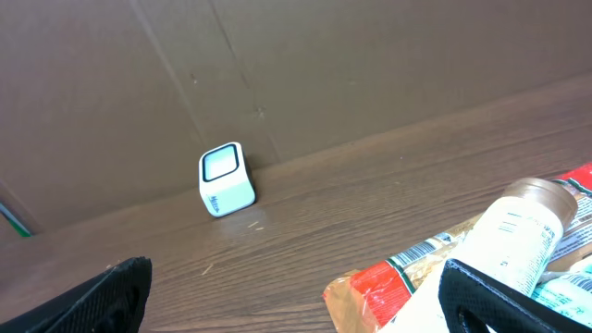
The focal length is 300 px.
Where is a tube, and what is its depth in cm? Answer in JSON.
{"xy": [518, 227], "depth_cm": 22.2}
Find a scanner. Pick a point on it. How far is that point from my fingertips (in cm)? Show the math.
Where the fingertips would meet: pixel (292, 275), depth ≈ 9.5 cm
Scanner: pixel (227, 178), depth ≈ 53.0 cm
Forward = object depth − fingertip depth = 53.0 − 9.5 = 43.5 cm
Right of the fingertips ≈ -11.6 cm
Down from the fingertips ≈ -1.1 cm
Total distance = √(forward² + right² + down²) = √(43.5² + (-11.6)² + (-1.1)²) = 45.0 cm
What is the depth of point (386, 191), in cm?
43.3
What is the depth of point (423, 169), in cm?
44.5
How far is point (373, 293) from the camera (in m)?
0.257
